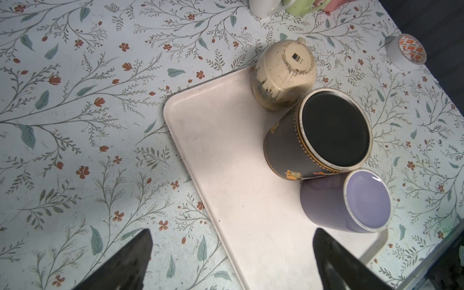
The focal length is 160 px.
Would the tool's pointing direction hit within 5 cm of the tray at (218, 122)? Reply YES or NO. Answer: YES
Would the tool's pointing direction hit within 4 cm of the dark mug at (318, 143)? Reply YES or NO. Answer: NO
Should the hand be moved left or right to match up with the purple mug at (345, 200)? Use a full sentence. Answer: The purple mug at (345, 200) lies to the gripper's right.
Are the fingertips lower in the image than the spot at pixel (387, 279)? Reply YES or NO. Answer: NO.
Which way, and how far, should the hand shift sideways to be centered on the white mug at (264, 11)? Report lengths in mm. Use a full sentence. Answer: To be in line with the white mug at (264, 11), the fingertips should slide 74 mm to the right.
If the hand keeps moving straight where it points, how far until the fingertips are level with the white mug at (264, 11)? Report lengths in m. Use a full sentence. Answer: Measured along the approach axis, the fingertips are short of the white mug at (264, 11) by 0.383 m.
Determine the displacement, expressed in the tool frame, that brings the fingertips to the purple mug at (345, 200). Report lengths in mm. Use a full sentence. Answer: The hand-frame displacement from the fingertips to the purple mug at (345, 200) is 141 mm to the right, 61 mm down and 88 mm forward.
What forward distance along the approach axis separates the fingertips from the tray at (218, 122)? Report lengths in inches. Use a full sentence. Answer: Along the tool axis, the tray at (218, 122) sits beyond the tool tip by 8.4 in.
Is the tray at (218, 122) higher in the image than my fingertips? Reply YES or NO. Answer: YES.
